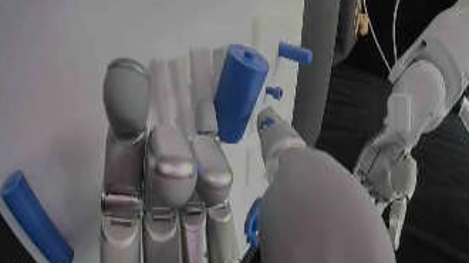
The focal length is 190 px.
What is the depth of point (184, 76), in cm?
13.5
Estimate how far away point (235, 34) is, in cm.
16.4
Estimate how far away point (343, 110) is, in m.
1.71
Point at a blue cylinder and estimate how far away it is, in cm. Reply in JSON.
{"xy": [243, 76], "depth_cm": 13.1}
